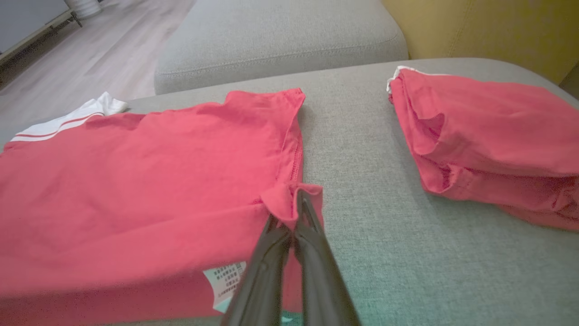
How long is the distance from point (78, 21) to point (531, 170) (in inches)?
130.38

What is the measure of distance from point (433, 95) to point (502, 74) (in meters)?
0.215

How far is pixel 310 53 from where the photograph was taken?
1.378 feet

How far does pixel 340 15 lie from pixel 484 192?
0.466 meters

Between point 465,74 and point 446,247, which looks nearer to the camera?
point 446,247

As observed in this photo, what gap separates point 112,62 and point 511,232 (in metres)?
1.960

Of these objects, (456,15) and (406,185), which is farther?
(456,15)

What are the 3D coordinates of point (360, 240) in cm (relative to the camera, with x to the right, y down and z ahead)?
(4.8, 4.1, 15.0)

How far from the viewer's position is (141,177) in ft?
0.632

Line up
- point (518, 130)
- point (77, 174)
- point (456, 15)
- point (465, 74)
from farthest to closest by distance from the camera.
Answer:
point (456, 15), point (465, 74), point (77, 174), point (518, 130)

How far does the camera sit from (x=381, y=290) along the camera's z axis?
0.133 metres

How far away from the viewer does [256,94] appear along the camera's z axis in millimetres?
231

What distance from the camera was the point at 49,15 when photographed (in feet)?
5.749

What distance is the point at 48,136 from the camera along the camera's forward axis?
0.261 metres

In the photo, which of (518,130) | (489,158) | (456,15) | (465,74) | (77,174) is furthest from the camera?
(456,15)

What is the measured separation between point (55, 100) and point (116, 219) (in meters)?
1.644

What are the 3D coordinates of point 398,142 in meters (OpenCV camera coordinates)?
(0.097, -0.034, 0.199)

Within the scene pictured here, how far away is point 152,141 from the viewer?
0.729ft

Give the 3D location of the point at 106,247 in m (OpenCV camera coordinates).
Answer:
(-0.122, 0.045, 0.145)

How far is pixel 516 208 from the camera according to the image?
0.475 ft

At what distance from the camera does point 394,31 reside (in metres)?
0.433

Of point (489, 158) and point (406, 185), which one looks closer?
point (489, 158)

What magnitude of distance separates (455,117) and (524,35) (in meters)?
0.420
